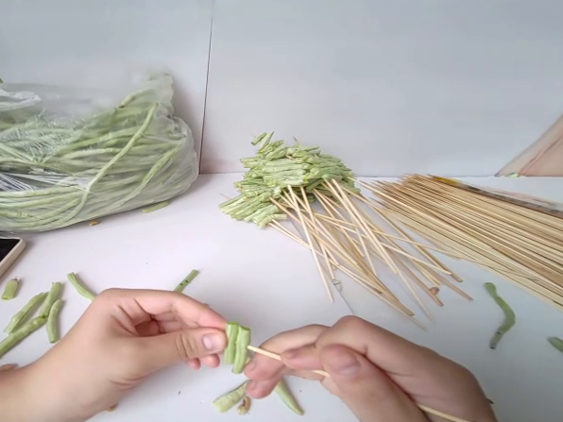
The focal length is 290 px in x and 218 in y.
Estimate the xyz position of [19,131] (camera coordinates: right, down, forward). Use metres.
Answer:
(-0.263, -0.115, 0.235)

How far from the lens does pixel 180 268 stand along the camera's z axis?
282mm

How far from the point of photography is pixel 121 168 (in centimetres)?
30.9

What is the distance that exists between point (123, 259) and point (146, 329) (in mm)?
141

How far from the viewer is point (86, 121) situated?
0.890ft

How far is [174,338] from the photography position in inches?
5.80

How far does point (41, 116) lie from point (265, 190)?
286mm

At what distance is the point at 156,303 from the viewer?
0.157 m

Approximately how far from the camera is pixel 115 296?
14.8 cm

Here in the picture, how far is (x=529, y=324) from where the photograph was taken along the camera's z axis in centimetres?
32.8

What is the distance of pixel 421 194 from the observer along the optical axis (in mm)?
534

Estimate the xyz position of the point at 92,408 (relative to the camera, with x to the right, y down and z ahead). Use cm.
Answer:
(-8.5, 12.6, 11.5)

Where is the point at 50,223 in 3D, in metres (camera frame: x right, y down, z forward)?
(-0.257, 0.018, 0.271)

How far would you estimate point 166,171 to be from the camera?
36.0cm
